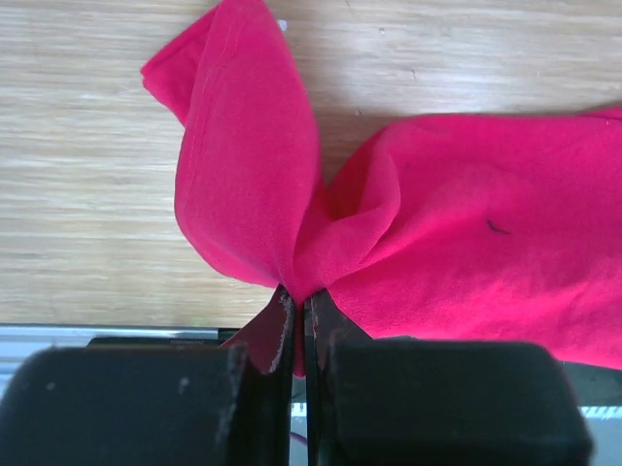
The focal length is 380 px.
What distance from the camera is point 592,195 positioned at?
10.88 inches

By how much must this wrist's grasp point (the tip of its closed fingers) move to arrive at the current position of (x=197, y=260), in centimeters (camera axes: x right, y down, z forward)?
(-9.7, 0.4, 18.8)

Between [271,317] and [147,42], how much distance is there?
0.24 m

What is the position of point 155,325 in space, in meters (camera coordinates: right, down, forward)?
(-0.155, 0.089, 0.374)

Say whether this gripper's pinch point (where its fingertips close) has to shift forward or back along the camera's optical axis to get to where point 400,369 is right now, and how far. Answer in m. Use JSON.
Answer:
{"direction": "back", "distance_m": 0.117}

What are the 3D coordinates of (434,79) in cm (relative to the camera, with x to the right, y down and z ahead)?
(8.7, -11.1, 26.9)

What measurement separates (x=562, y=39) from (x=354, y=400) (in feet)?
1.04

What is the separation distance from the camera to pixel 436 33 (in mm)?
255

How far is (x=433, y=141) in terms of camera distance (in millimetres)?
281

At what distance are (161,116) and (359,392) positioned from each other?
0.29m

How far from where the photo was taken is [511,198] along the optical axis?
0.27m

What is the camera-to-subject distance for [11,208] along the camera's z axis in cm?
31.0

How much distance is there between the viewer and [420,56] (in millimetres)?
261

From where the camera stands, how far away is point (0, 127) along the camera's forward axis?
279mm

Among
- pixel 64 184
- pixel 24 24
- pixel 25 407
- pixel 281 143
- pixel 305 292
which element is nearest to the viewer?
pixel 25 407

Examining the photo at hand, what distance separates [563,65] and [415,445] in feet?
1.05

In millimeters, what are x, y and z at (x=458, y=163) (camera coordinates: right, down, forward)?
(107, -52, 278)

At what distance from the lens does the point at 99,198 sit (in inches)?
12.12

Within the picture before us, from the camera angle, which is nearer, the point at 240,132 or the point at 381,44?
the point at 240,132

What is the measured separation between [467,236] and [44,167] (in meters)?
0.32

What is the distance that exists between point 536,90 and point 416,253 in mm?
152

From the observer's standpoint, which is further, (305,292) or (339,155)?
(339,155)

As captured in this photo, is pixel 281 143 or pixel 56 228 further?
pixel 56 228

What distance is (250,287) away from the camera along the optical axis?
0.35 m

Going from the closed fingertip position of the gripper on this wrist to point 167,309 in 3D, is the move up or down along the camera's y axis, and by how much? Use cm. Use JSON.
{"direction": "down", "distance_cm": 5.3}

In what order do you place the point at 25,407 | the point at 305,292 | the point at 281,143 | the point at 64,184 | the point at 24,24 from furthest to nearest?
the point at 64,184
the point at 24,24
the point at 281,143
the point at 305,292
the point at 25,407

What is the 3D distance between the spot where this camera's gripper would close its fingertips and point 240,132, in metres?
0.08
